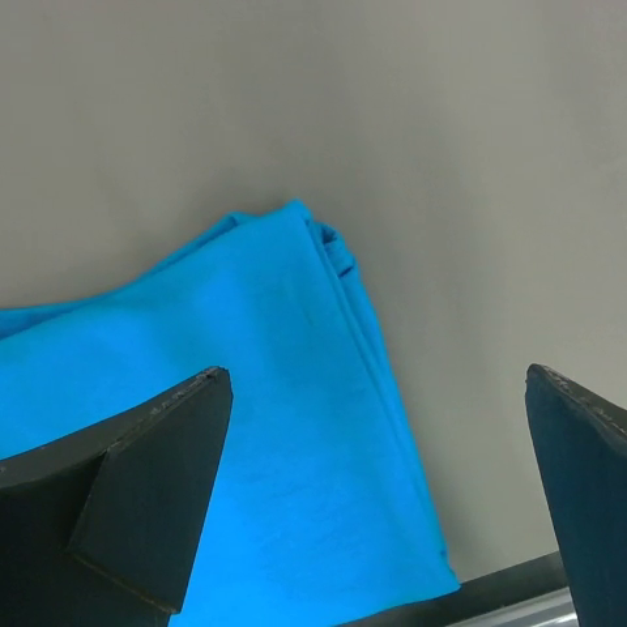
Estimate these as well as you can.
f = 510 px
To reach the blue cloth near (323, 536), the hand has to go left.
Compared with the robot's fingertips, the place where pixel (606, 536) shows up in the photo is lower.
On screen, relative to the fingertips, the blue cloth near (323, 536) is lower.
